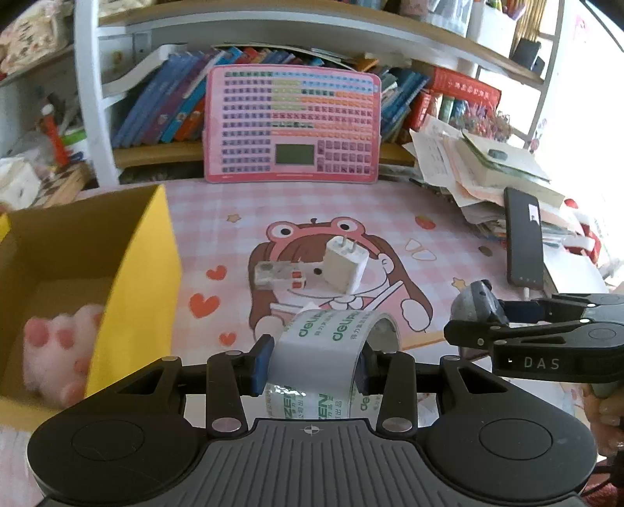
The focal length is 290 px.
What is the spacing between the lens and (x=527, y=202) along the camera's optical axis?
1.232 ft

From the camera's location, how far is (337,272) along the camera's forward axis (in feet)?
1.033

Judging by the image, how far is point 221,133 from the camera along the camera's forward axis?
1.439 feet

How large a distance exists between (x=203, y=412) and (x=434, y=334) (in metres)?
0.245

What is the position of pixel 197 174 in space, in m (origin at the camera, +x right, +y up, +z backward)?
(-0.221, 0.183, -0.507)

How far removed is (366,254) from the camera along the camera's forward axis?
11.96 inches

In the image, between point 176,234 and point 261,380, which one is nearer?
point 261,380

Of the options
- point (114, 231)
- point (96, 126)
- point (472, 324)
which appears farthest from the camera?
point (96, 126)

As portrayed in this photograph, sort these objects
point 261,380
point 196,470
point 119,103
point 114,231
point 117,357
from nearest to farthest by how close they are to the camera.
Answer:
point 196,470, point 261,380, point 117,357, point 114,231, point 119,103

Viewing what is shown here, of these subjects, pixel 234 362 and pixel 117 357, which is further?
pixel 117 357

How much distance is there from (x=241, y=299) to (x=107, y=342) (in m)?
0.179

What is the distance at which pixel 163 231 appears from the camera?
249 mm

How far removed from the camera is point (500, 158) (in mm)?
411

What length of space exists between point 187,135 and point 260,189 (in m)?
0.211

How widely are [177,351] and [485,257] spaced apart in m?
0.446

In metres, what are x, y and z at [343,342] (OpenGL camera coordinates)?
(0.013, -0.030, -0.119)

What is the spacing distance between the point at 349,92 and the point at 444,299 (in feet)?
1.272

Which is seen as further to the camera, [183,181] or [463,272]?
[183,181]

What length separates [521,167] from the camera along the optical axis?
1.325 ft

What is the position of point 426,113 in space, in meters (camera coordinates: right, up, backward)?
(0.268, 0.370, -0.582)

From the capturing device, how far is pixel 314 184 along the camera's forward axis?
0.498 m

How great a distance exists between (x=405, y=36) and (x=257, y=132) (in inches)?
14.43

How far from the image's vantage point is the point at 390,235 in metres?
0.416
